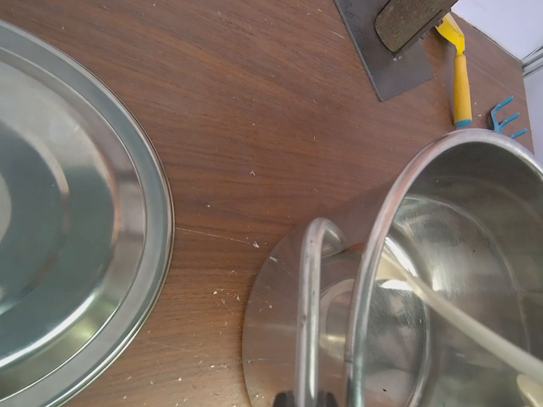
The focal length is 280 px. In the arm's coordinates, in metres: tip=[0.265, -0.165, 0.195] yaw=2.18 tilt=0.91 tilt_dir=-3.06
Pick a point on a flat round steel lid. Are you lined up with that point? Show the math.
Flat round steel lid: pixel (33, 227)
Going straight down, the gripper lands at: (194, 347)
Error right in the image ~ -0.114 m
Error up in the image ~ 0.078 m
Image right, in the arm's axes = (cos(yaw), sin(yaw)) = (cos(2.18), sin(2.18)) = (-0.572, 0.820)
Image up, in the arm's axes = (-sin(yaw), cos(yaw)) = (-0.820, -0.572)
Move = error right * image right + error up * image up = -0.114 * (-0.572, 0.820) + 0.078 * (-0.820, -0.572) = (0.001, -0.138) m
Goal = tip + move = (0.265, -0.165) + (0.001, -0.138) = (0.266, -0.303) m
Length of the move = sqrt(0.001**2 + (-0.138)**2) = 0.138 m
Lined up (within 0.02 m)? 0.138 >= 0.02, so no
